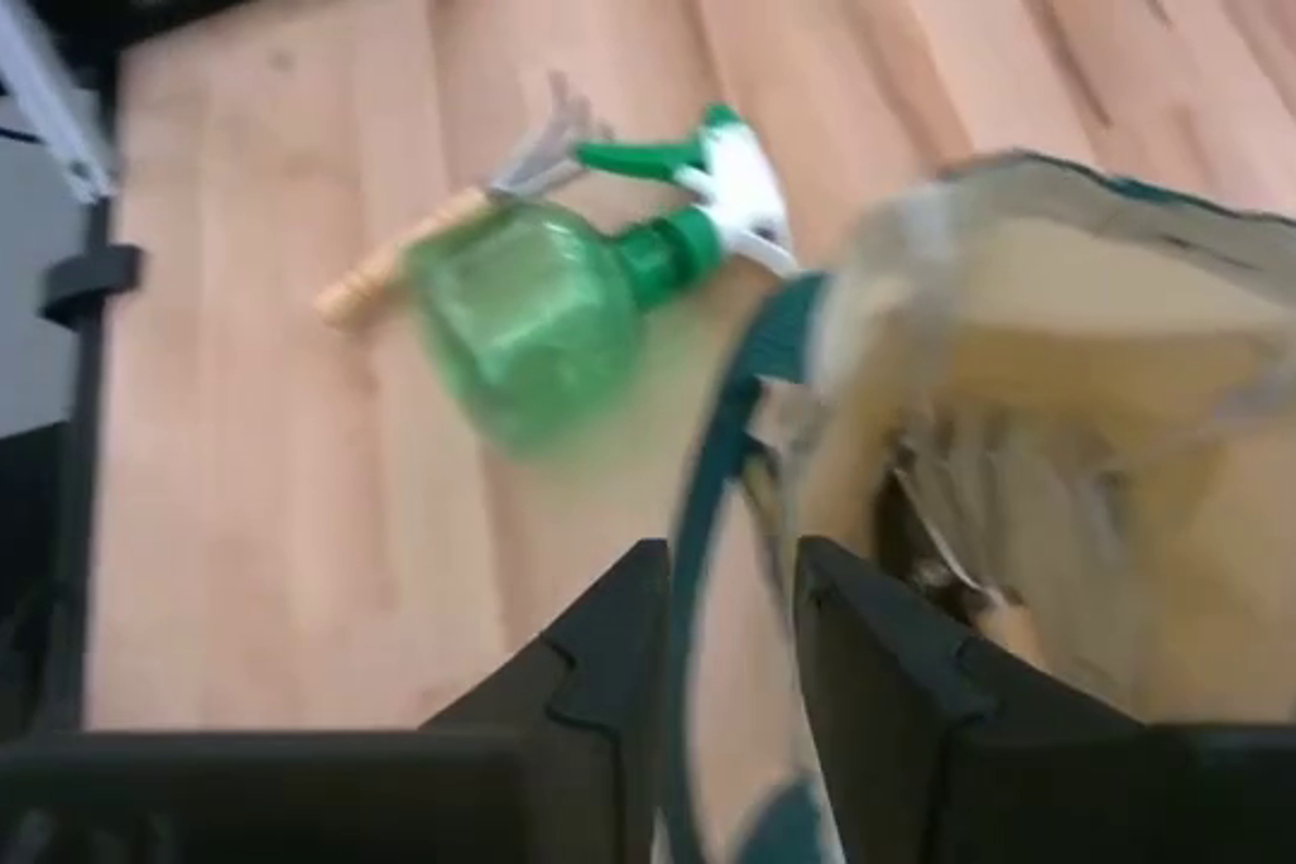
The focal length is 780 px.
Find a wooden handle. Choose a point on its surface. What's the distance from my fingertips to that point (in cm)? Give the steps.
Where the fingertips would meet: at (738, 569), depth ≈ 10.9 cm
Wooden handle: at (361, 289), depth ≈ 34.9 cm
Forward = object depth - fingertip depth = 34.9 - 10.9 = 24.0 cm
Right of the fingertips ≈ -14.6 cm
Down from the fingertips ≈ -8.5 cm
Straight-line distance = √(forward² + right² + down²) = √(24.0² + (-14.6)² + (-8.5)²) = 29.3 cm
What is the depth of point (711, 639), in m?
0.285
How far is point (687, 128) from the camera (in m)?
0.360
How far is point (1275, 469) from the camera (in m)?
0.183
